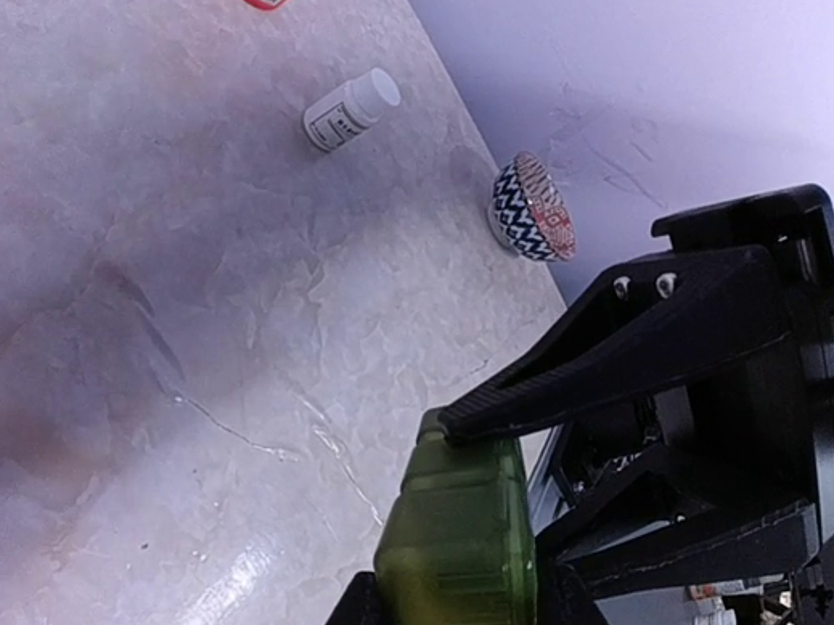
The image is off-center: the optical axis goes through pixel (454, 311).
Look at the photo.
Q1. How is the small white-capped bottle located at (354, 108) positioned relative to the gripper's fingertips? Answer with x, y, z in cm, where the camera axes are x right, y down, z forward.
A1. (-6.3, -17.5, 23.6)

